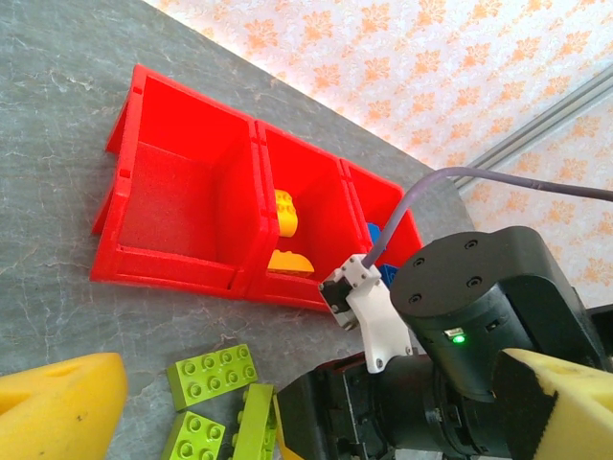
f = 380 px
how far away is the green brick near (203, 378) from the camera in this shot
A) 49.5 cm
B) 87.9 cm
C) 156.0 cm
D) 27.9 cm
D) 27.9 cm
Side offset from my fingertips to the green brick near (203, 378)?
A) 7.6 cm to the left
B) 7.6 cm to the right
A) 7.6 cm to the left
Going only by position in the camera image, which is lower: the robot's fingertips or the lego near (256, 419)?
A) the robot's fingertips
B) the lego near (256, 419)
B) the lego near (256, 419)
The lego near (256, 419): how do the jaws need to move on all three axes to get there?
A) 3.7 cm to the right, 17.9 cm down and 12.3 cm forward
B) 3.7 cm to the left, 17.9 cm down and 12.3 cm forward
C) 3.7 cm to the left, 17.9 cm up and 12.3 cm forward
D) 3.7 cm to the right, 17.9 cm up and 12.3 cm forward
B) 3.7 cm to the left, 17.9 cm down and 12.3 cm forward
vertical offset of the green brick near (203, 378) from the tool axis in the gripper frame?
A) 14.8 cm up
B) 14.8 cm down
B) 14.8 cm down
